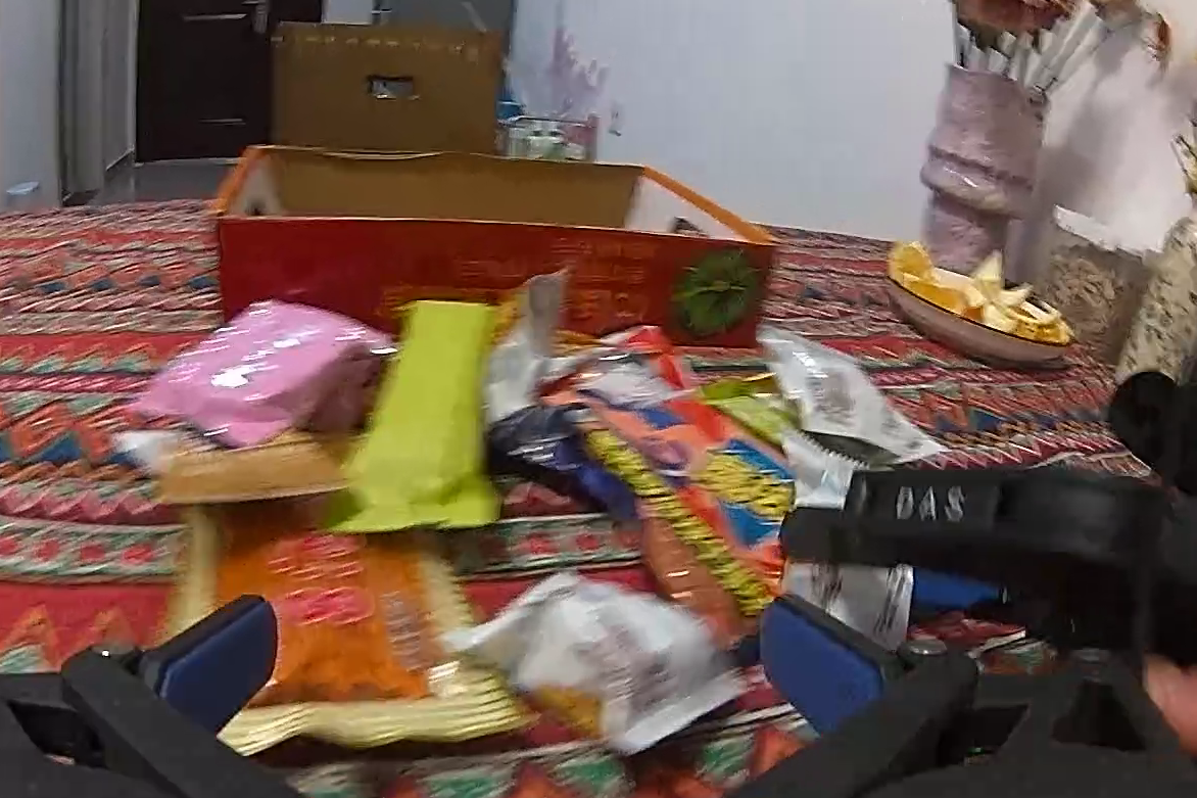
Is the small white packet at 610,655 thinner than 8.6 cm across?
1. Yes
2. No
1.
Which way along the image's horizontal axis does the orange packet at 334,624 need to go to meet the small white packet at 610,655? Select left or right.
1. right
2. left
1.
